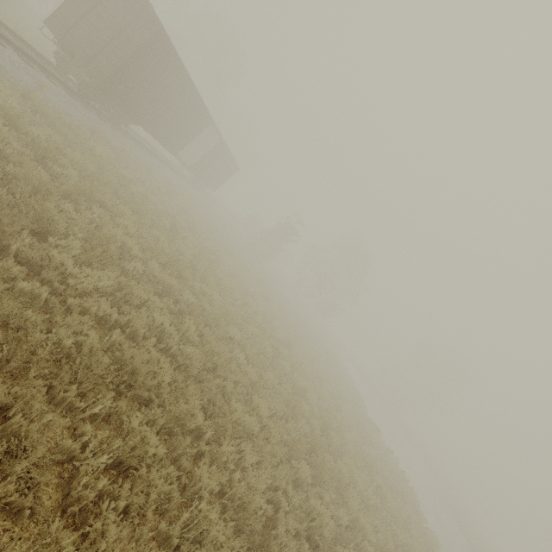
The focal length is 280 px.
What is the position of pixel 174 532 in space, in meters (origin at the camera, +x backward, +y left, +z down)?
(-3.47, 1.27, 3.23)

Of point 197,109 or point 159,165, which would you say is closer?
point 197,109

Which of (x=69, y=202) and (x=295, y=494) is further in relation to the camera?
(x=69, y=202)

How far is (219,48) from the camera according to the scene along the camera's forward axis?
33.3 m

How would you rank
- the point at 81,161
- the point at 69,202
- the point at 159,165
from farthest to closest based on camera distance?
the point at 159,165, the point at 81,161, the point at 69,202

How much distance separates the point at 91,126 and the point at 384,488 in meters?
19.6

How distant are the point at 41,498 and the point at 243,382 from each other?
16.3ft

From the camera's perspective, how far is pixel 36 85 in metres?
9.51

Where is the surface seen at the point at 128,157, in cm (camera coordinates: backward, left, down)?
(-1441, 768, -619)

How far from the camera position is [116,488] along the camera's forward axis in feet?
10.5

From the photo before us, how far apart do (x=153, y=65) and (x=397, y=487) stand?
2248 cm

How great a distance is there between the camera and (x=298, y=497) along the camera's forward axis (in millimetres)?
5902

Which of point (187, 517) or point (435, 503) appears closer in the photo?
point (187, 517)

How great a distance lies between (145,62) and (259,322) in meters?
12.6

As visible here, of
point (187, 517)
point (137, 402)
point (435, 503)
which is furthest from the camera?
point (435, 503)

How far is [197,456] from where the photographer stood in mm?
4934

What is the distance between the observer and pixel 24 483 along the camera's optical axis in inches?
110

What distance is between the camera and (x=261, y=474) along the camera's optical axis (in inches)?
221

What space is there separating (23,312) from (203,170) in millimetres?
22281

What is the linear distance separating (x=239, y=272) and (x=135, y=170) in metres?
7.66

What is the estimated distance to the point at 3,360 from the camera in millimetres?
3244

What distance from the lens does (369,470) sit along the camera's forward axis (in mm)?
12031
